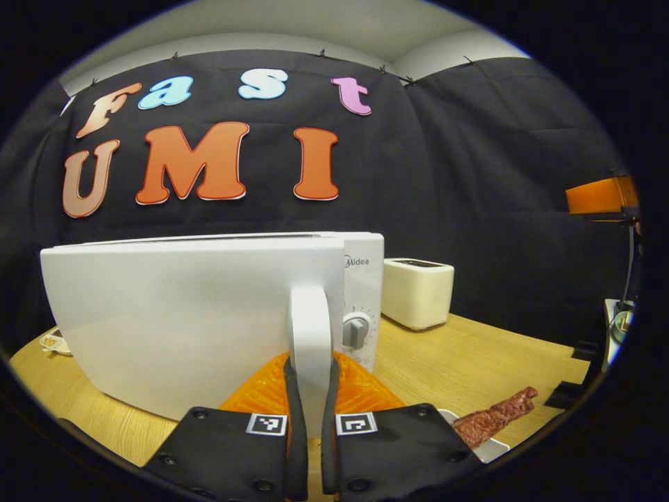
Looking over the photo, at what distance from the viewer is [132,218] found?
19.58 inches

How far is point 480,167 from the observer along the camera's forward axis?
0.799 metres

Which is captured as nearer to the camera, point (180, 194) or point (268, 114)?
point (180, 194)

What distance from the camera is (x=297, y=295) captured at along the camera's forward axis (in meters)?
0.123

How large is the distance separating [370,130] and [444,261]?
671 millimetres

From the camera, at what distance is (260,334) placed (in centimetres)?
12.5

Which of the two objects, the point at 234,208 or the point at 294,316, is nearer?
the point at 294,316

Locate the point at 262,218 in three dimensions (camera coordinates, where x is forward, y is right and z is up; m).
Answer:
(0.689, -0.232, 0.121)

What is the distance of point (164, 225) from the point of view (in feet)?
1.823

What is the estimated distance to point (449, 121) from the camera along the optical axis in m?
0.775

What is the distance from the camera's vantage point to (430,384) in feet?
0.784

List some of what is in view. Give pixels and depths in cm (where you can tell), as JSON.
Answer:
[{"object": "white microwave", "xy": [194, 314], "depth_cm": 11.3}, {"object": "wooden table", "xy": [473, 355], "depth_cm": 30.3}, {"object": "cream toaster", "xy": [417, 293], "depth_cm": 43.5}, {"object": "white plate", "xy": [490, 450]}]

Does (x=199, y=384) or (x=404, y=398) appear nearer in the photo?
(x=199, y=384)

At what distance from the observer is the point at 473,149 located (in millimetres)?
798

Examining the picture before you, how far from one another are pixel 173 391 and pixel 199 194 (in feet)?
2.177

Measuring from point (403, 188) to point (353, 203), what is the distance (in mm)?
215

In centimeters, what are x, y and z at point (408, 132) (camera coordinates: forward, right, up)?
(78.4, 33.0, 55.9)

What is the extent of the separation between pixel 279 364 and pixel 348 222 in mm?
732
